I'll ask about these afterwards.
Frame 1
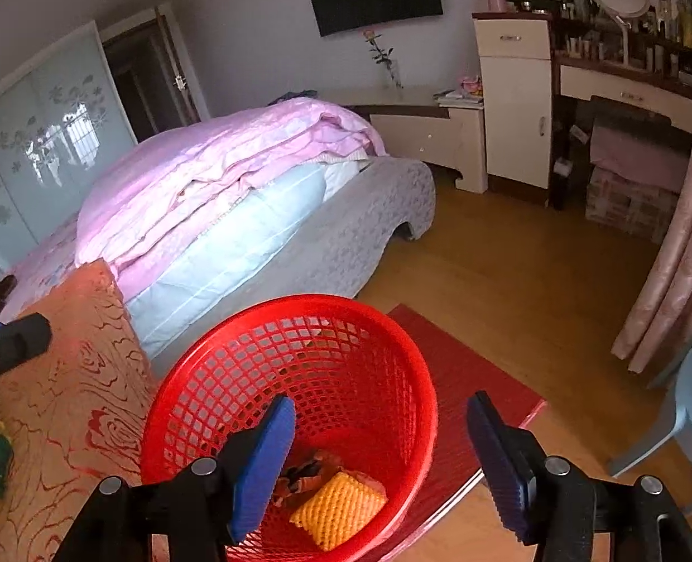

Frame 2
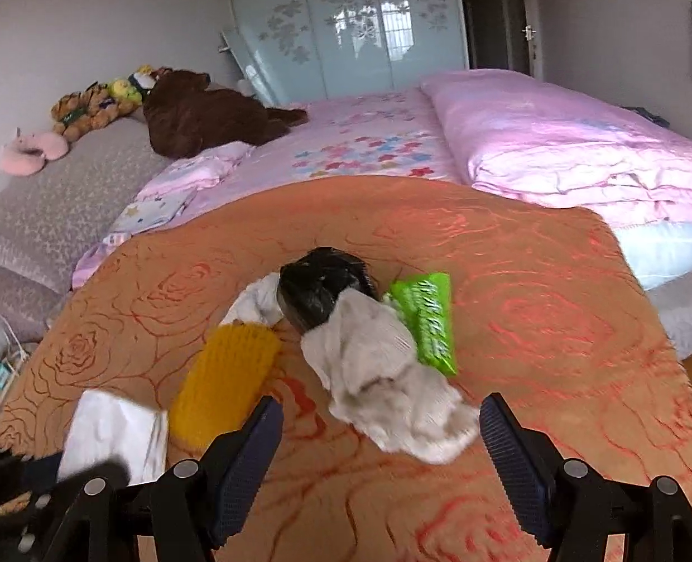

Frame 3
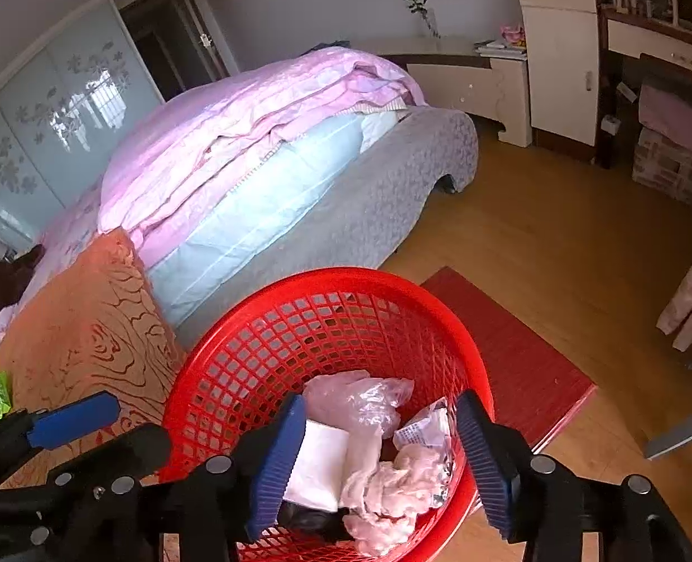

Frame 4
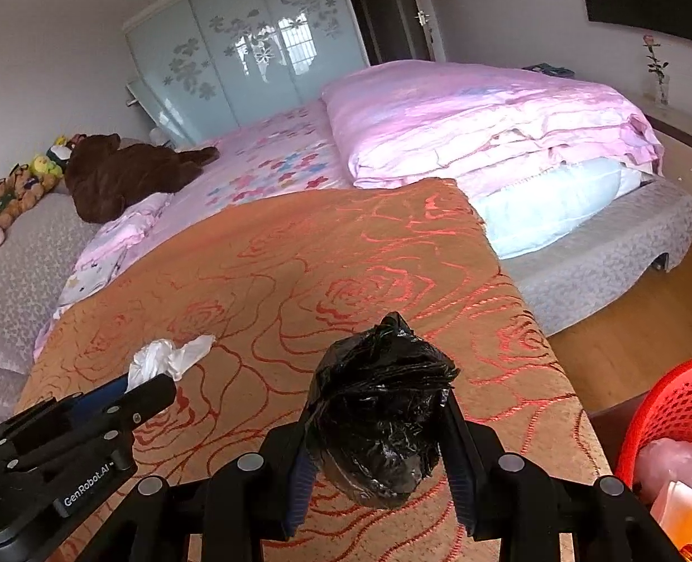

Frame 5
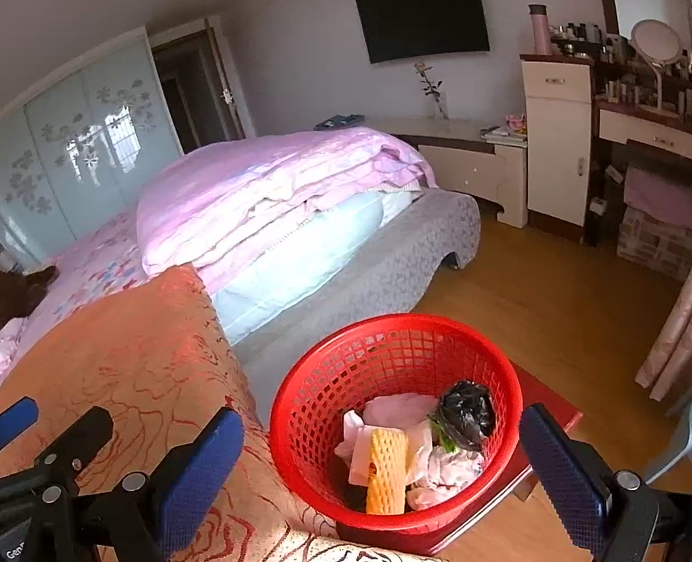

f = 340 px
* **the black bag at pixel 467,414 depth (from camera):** 25.2 centimeters
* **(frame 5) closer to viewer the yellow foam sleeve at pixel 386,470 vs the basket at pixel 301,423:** the yellow foam sleeve
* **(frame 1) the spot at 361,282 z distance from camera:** 103.5 centimeters
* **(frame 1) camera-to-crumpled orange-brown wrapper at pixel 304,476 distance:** 27.1 centimeters
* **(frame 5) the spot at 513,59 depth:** 130.4 centimeters
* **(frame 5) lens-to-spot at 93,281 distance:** 99.1 centimeters
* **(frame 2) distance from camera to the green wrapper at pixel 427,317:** 17.2 centimeters
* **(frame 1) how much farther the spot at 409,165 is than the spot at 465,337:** 17.9 centimeters
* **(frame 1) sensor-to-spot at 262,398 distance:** 30.2 centimeters
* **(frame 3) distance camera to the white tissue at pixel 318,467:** 20.3 centimeters
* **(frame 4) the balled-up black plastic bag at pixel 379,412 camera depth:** 9.8 centimeters
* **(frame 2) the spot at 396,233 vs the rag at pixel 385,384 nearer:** the rag at pixel 385,384
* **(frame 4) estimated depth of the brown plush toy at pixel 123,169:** 126.1 centimeters
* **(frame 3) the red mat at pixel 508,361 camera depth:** 32.7 centimeters
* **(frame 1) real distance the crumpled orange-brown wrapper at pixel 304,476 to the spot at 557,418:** 62.1 centimeters
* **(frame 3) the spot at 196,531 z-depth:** 4.9 centimeters
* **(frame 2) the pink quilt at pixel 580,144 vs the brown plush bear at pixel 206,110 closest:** the pink quilt
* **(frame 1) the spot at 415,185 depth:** 106.9 centimeters
